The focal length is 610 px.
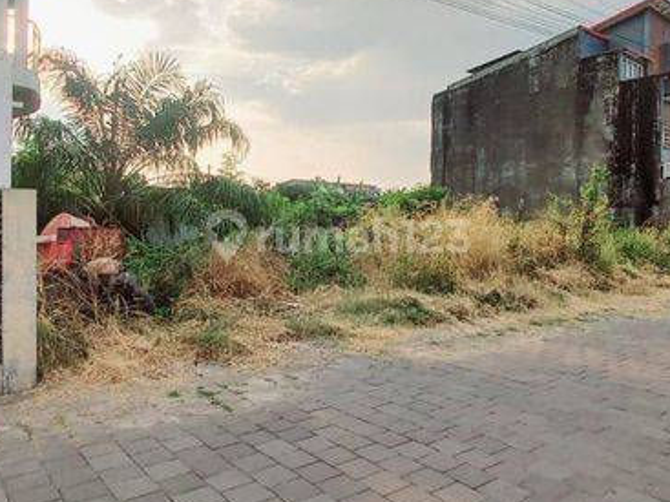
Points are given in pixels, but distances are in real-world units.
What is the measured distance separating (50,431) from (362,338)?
3.40m

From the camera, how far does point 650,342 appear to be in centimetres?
650

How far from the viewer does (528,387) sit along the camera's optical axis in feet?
15.2

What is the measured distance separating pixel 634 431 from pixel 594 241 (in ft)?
27.8

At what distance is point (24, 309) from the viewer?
4331 millimetres

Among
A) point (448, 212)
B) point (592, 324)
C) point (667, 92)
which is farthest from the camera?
point (667, 92)

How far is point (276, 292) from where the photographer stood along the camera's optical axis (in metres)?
8.60

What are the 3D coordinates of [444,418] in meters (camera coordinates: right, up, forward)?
(0.70, -1.07, 3.90)

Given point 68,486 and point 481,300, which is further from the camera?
point 481,300

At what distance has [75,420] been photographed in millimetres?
3774

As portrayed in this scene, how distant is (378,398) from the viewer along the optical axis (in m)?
4.36

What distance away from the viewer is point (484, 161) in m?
23.0

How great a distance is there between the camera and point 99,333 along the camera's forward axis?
5.59 meters

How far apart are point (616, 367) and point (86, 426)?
426 cm

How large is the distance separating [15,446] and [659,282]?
11650mm

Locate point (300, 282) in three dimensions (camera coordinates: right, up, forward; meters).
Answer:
(-0.52, -0.47, 9.24)

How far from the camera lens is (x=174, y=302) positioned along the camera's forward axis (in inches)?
284

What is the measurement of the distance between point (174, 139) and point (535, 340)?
27.6 feet

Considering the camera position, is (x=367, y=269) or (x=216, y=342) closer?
(x=216, y=342)

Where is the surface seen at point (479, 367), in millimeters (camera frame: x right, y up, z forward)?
(1248, -1007, 5284)

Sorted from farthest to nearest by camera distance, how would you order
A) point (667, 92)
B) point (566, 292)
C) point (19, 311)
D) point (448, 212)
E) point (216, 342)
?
point (667, 92) > point (448, 212) > point (566, 292) > point (216, 342) > point (19, 311)

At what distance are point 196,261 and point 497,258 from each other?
15.7 ft

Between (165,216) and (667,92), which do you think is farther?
(667,92)
